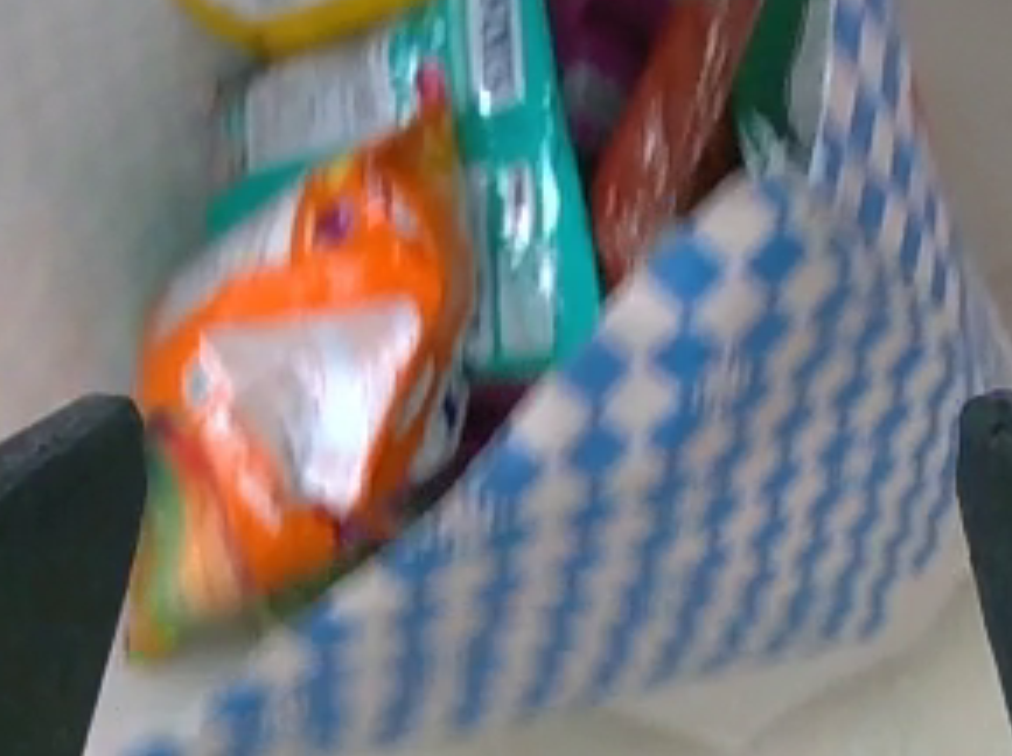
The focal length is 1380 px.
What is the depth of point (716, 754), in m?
0.470
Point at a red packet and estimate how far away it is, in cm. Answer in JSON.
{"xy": [670, 138], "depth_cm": 38.0}
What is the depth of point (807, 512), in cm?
29.4
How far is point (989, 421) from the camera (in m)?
0.142
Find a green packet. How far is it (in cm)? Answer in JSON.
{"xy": [534, 173], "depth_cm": 39.4}
